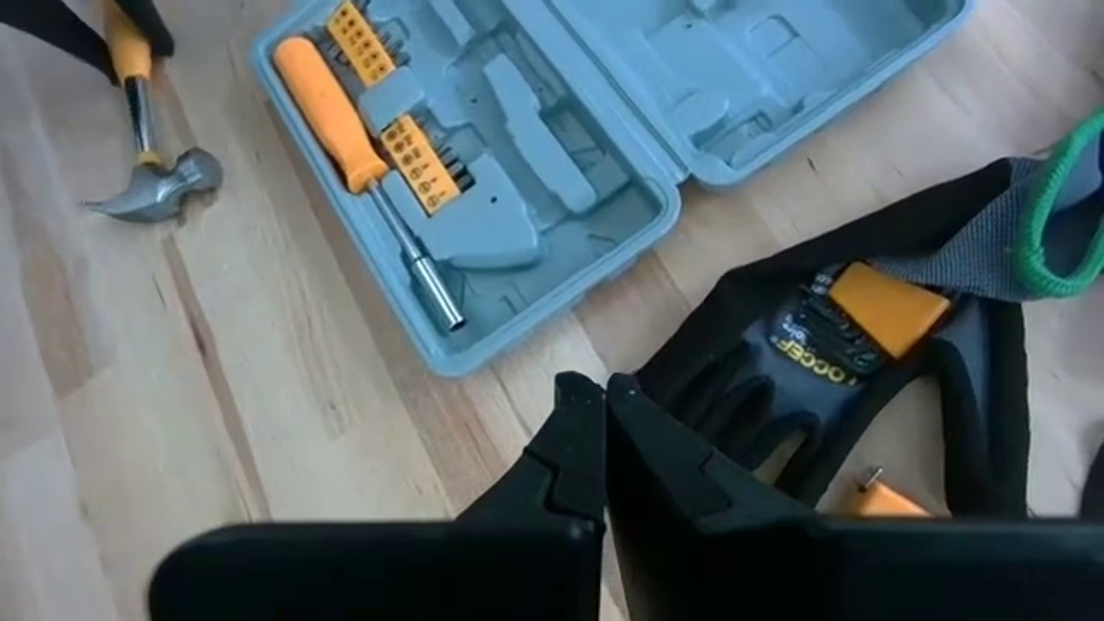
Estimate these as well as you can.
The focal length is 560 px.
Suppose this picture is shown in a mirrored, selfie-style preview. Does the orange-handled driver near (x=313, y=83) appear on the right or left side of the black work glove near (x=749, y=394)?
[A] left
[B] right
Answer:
B
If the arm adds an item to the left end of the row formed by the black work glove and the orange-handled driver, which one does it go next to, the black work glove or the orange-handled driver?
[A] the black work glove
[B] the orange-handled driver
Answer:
B
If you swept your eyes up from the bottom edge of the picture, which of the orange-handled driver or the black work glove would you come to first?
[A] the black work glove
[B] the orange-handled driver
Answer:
A
